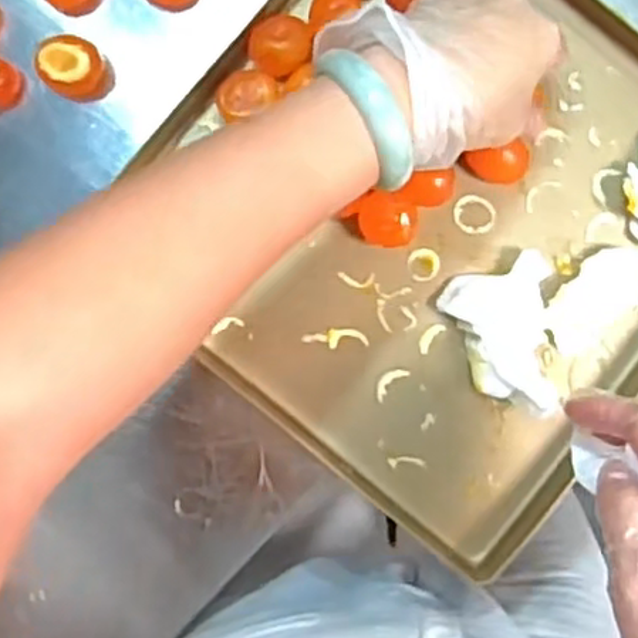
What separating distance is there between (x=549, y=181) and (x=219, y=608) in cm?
29.9

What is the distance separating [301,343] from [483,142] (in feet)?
0.54

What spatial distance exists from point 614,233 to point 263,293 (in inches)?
7.71

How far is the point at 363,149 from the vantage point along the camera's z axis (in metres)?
0.35

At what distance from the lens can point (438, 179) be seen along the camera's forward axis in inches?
18.82

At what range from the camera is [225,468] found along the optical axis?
19.91 inches

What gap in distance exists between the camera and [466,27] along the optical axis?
14.99 inches

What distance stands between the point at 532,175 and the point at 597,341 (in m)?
0.10

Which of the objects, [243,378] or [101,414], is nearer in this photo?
[101,414]

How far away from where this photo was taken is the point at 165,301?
304 mm

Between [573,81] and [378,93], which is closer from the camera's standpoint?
[378,93]

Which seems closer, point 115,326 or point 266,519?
point 115,326

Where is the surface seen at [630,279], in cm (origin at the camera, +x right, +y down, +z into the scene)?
(16.8, -2.1, 47.5)

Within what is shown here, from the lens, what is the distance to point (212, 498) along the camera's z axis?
50.8cm

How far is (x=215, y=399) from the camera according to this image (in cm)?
50.4

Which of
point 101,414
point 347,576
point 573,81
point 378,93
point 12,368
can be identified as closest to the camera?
point 12,368

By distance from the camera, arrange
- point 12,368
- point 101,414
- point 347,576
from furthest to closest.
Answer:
1. point 347,576
2. point 101,414
3. point 12,368

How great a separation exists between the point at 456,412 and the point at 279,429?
9.6 centimetres

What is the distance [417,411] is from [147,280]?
237mm

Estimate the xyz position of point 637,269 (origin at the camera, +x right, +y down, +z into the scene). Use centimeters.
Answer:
(17.2, -2.7, 47.5)

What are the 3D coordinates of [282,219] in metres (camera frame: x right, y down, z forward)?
(-0.013, -0.037, 0.332)

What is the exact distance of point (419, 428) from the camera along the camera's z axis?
0.50 metres

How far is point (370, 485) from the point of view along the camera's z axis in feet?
1.64
